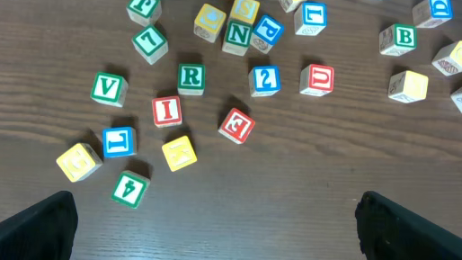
how wide the red-faced block at (236,126) is? Tell me briefly.
Roughly 0.031 m.

how wide the yellow block at (179,151) is? Tell me briefly.
Roughly 0.029 m.

